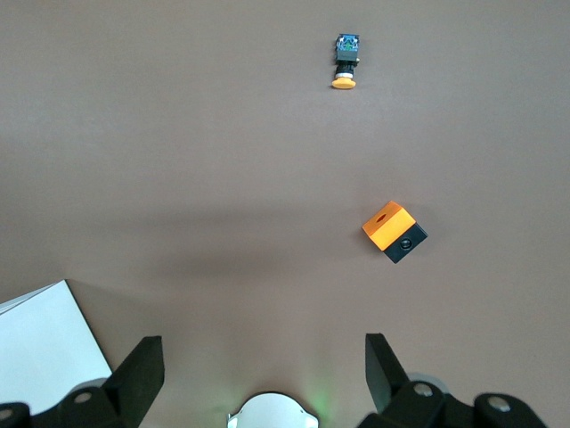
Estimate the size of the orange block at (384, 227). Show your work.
Physical size ≈ 7.1 cm
Edge pixels: (371, 240), (404, 210)
Size in pixels = sqrt((404 - 371)^2 + (240 - 210)^2) = 45 px
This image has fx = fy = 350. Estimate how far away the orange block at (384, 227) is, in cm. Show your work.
Distance from the camera = focal length * physical size / size in pixels = 350 * 7.1 / 45 = 55.2 cm
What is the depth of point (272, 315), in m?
0.675
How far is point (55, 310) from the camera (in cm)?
62.1
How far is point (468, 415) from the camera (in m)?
0.100
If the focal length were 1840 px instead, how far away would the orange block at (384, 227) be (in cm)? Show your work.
Distance from the camera = focal length * physical size / size in pixels = 1840 * 7.1 / 45 = 290.3 cm
